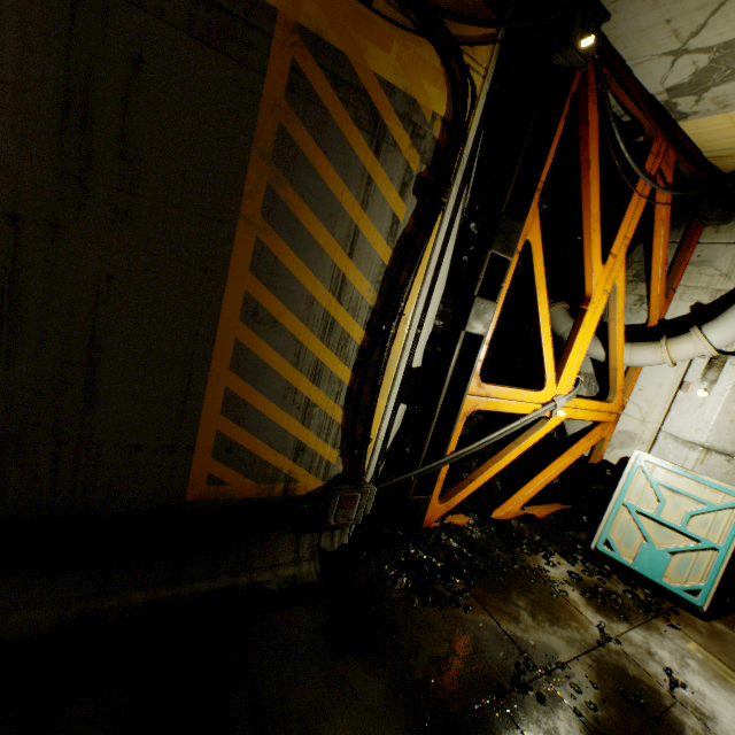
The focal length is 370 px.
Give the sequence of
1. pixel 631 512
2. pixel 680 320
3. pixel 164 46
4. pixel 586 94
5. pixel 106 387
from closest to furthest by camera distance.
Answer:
pixel 164 46, pixel 106 387, pixel 586 94, pixel 631 512, pixel 680 320

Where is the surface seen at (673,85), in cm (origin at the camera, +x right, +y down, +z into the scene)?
(411, -378, 493)

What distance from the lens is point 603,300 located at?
6152mm

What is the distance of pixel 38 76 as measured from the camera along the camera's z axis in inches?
94.8

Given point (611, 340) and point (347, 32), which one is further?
point (611, 340)

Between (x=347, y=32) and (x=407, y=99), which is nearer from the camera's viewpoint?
(x=347, y=32)

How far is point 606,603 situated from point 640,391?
413 cm

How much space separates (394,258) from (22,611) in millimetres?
4733

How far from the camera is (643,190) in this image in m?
5.76

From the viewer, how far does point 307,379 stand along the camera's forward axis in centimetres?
399

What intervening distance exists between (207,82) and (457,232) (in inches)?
165

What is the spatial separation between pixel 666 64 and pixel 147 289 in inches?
261

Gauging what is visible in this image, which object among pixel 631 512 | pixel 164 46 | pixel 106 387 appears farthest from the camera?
pixel 631 512

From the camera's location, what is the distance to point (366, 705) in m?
3.26

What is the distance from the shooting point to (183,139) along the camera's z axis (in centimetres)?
286

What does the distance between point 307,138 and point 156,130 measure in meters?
1.19

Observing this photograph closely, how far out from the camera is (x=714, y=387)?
619 centimetres

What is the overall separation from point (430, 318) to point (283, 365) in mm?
3104

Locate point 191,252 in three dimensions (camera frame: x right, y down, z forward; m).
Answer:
(-1.50, -0.98, 3.12)

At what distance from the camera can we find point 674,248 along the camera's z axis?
287 inches

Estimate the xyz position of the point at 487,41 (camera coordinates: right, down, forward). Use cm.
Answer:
(122, -332, 374)

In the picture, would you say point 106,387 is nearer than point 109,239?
No

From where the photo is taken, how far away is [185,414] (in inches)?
138
